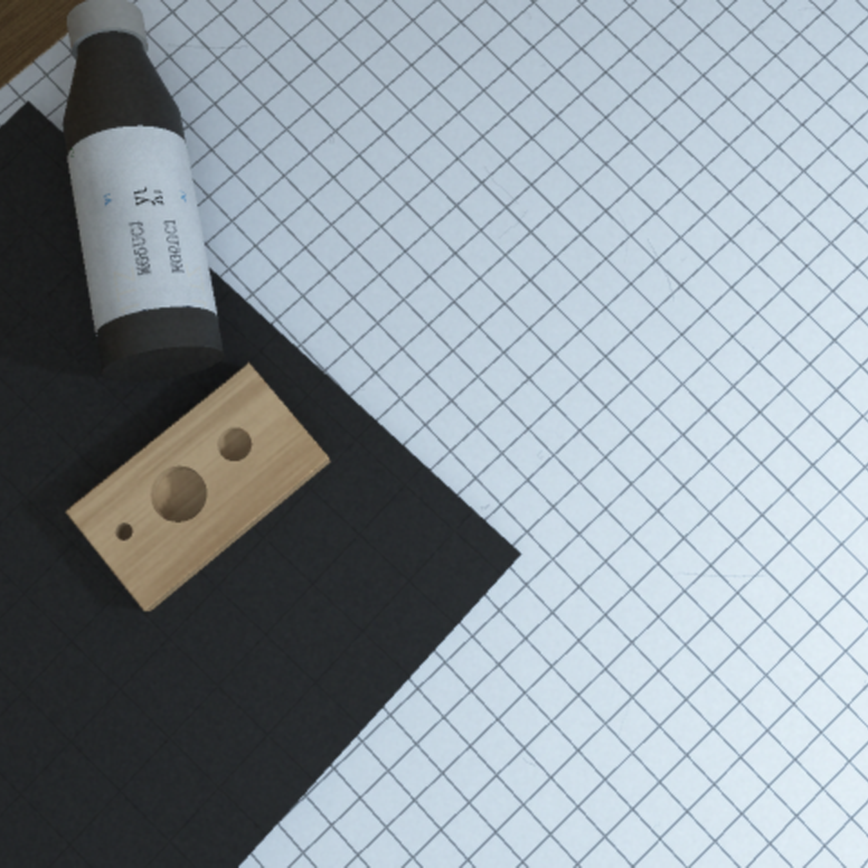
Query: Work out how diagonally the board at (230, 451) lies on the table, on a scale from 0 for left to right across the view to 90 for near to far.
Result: 41 deg
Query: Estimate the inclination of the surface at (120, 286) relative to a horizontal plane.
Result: 20 deg
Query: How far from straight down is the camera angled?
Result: 10 deg
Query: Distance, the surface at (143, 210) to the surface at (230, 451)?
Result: 3.8 inches
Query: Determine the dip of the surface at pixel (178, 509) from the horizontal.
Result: 1 deg
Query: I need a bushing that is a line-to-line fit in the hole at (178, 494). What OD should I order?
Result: 0.8 inches
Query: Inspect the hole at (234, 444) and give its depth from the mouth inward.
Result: 0.3 inches
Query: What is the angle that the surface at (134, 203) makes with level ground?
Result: 7 deg
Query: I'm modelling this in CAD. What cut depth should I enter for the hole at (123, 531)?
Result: 0.4 inches
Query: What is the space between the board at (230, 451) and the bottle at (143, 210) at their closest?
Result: 0.3 inches
